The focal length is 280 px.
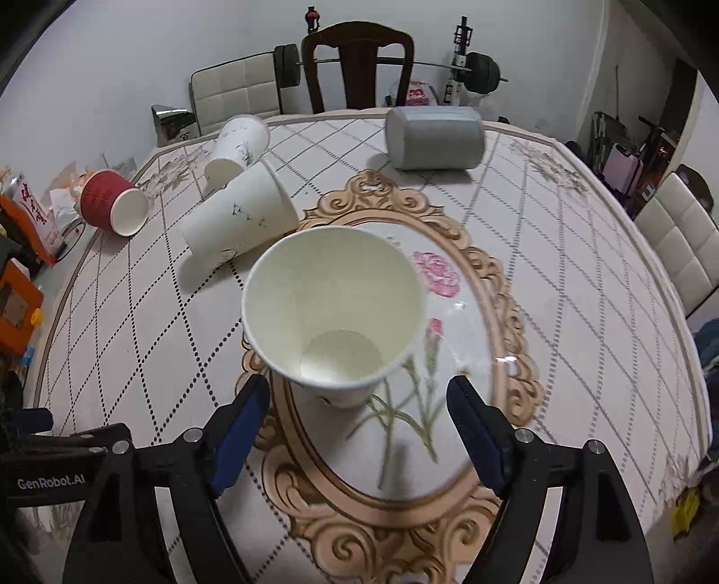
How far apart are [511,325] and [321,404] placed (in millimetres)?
122

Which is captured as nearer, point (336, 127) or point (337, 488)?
point (337, 488)

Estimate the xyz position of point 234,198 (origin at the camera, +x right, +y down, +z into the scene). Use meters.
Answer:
(-0.076, -0.063, 0.150)

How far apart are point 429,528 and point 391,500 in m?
0.026

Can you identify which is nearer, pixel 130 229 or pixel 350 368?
pixel 350 368

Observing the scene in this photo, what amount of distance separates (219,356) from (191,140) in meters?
0.417

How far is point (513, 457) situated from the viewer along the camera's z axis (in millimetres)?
61

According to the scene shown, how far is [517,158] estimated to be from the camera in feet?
0.939

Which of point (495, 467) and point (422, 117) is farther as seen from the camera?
point (422, 117)

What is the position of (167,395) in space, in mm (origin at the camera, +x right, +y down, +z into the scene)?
(-115, 57, 130)

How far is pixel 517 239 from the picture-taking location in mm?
197

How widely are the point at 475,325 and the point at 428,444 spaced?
2.94 inches

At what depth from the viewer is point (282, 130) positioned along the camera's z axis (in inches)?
12.64

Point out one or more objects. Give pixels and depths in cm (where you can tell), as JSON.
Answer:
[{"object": "white paper cup", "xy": [335, 315]}, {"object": "table", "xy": [584, 279], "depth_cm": 17.5}]

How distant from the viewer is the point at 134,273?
18.4cm

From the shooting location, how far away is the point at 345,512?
0.101 metres

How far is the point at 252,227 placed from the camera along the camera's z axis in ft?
0.528

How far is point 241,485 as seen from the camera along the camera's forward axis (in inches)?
4.17
